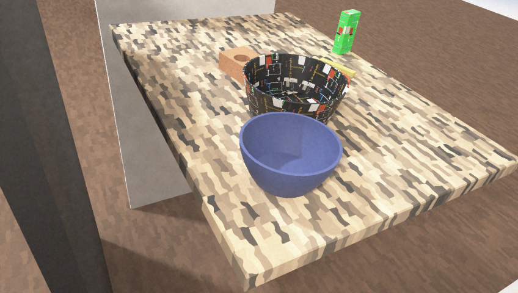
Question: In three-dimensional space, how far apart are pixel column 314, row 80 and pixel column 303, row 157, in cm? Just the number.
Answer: 20.5

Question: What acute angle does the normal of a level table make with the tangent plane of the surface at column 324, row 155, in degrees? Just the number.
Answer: 22

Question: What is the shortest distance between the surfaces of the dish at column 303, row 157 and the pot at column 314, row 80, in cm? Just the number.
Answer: 1.4

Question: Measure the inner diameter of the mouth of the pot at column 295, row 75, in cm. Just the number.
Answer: 17.5

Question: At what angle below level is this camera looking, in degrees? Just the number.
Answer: 38

